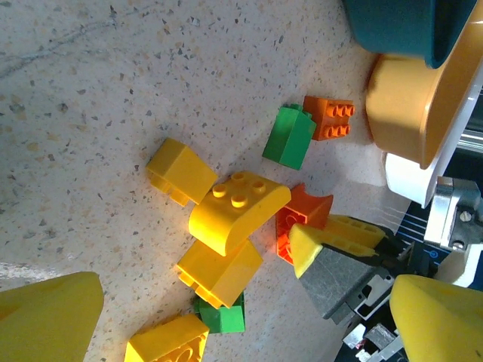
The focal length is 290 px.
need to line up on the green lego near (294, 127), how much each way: 0.033 m to the right and 0.013 m up
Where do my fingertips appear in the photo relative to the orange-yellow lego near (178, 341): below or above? above
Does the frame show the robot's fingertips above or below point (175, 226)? below
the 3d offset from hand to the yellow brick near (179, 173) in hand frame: 0.032 m to the left, 0.012 m up and 0.059 m forward
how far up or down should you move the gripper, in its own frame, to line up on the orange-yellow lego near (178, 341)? 0.093 m down
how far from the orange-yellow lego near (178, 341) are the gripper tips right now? 0.111 m
